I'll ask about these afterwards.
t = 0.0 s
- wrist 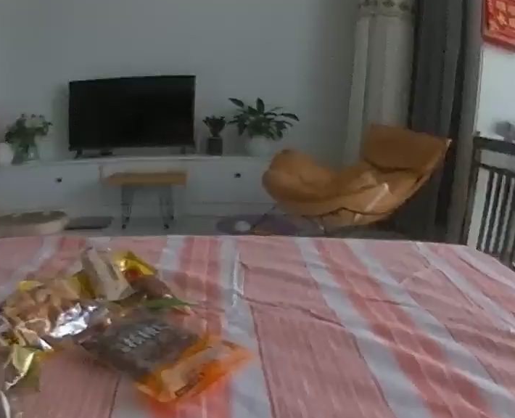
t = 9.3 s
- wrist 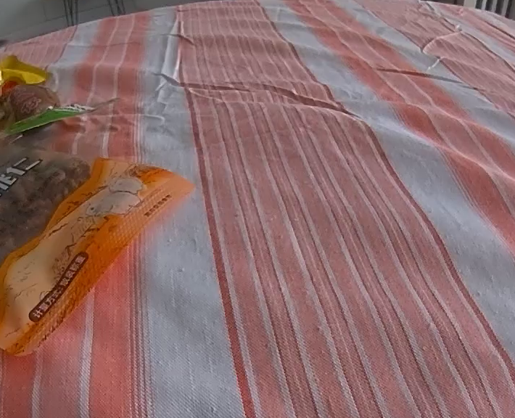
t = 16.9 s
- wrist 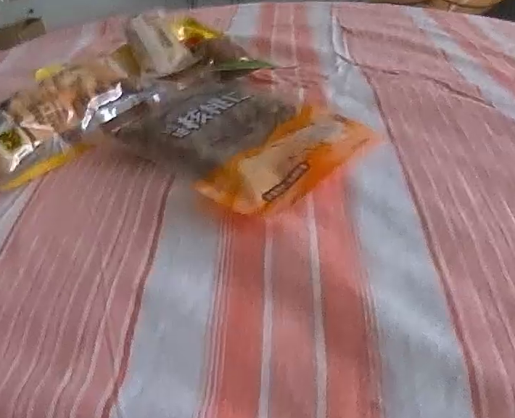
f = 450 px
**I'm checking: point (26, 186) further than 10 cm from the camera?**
yes

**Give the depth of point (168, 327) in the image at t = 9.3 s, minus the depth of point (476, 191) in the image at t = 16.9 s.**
-6.3 cm

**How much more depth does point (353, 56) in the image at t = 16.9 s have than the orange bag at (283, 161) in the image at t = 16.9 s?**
~13.9 cm

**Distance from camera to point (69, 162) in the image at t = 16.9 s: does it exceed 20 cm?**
yes

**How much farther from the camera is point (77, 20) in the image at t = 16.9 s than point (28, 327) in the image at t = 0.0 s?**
242.0 cm

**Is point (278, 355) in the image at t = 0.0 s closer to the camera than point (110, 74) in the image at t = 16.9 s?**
no

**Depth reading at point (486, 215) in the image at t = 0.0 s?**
~231.2 cm

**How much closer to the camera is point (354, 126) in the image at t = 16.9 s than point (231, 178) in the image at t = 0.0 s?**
281.8 cm

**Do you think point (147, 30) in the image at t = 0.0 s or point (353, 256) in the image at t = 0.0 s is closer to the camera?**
point (353, 256) in the image at t = 0.0 s

